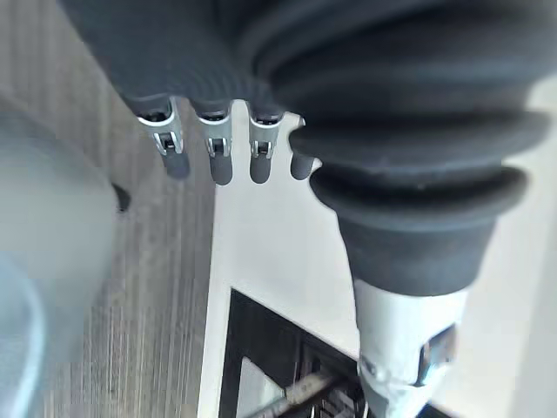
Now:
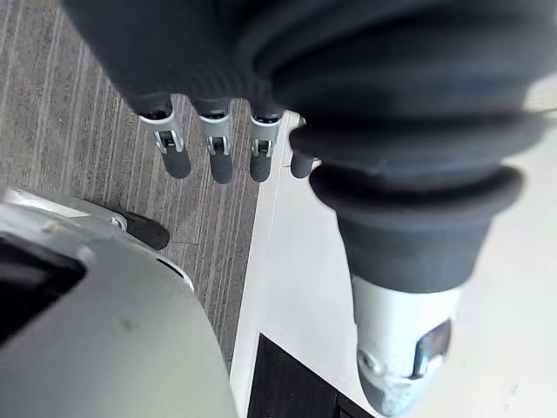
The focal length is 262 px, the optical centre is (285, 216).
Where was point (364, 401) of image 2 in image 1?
[327, 332]
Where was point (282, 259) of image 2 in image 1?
[249, 218]
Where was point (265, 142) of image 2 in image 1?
on the gripper
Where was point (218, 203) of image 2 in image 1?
hidden
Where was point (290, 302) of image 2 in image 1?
[259, 257]
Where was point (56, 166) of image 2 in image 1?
out of view
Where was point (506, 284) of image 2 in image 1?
hidden
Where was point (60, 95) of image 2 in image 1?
out of view
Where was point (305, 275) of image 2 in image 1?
[272, 231]
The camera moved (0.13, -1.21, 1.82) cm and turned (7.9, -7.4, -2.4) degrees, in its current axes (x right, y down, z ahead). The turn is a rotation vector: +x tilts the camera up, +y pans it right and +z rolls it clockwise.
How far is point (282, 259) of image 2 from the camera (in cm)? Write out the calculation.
In image 1: (249, 218)
Lens distortion: small
Without the rotation = (249, 218) rotated by (-7.9, 7.4, 2.4) degrees = (282, 253)
Parallax in y = 253 - 259 = -6 px, too small to triangulate
Depth ≈ 67.3 cm
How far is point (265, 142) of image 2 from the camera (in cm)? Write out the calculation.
In image 1: it moves with the camera, so can't triangulate
Depth ≈ 16.6 cm
